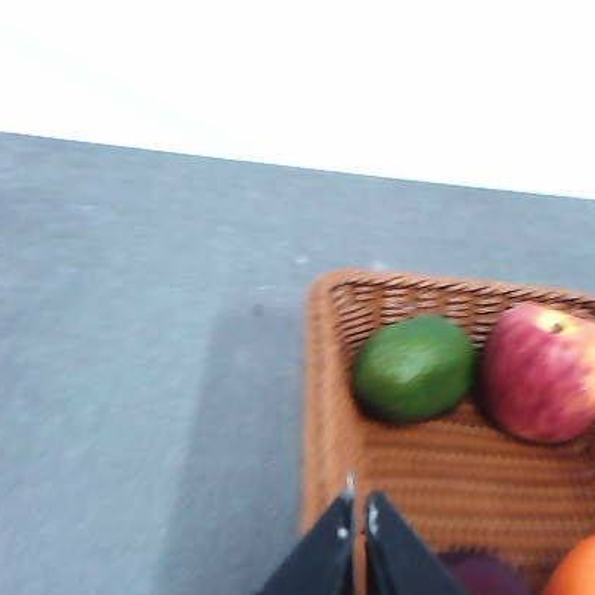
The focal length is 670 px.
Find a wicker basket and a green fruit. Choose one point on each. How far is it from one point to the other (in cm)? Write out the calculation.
Wicker basket: pixel (465, 473), depth ≈ 35.9 cm
Green fruit: pixel (417, 368), depth ≈ 35.2 cm
Offset across the image ≈ 6.2 cm
Depth offset = 35.9 - 35.2 = 0.7 cm
Straight-line distance = √(offset across the image² + depth offset²) = √(6.2² + 0.7²) = 6.2 cm
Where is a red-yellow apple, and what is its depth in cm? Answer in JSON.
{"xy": [549, 374], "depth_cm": 34.6}
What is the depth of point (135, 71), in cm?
64.8
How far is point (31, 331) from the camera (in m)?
0.427
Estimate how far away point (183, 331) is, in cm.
44.8
